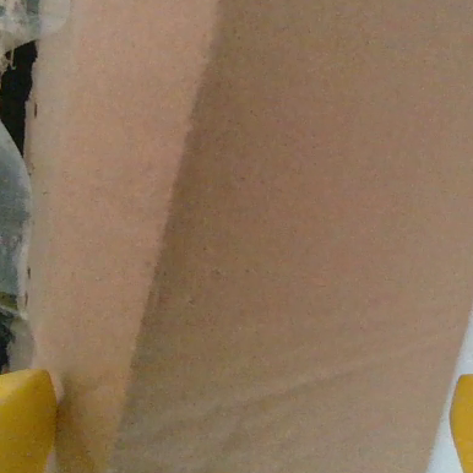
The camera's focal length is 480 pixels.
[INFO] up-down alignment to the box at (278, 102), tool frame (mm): up 53
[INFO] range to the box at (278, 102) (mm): 86
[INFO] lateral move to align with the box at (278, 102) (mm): right 4
